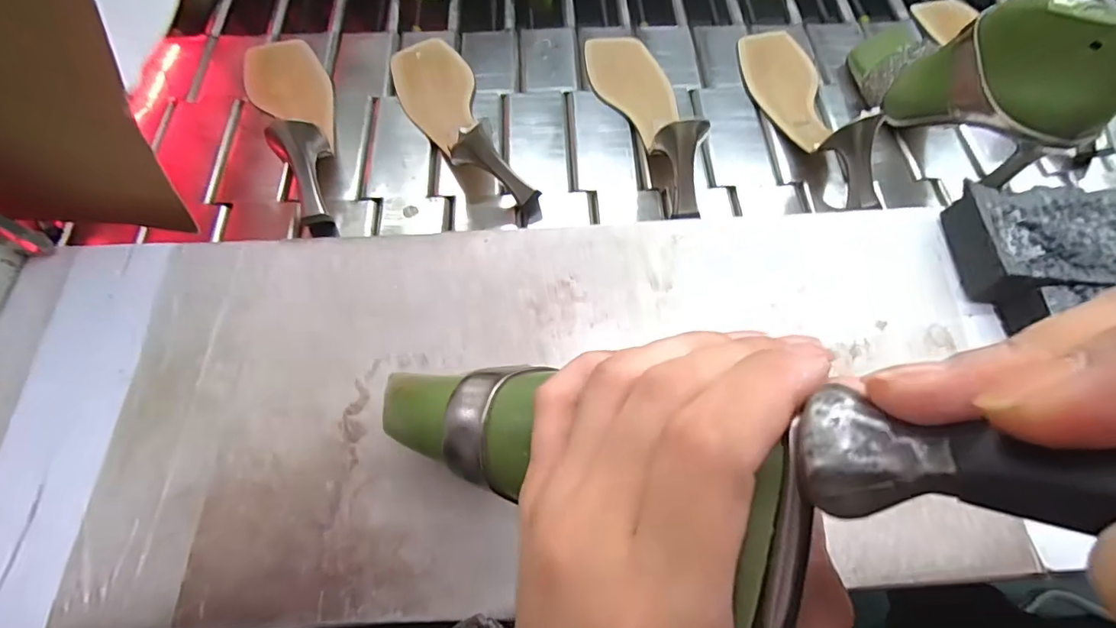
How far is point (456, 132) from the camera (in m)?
0.436
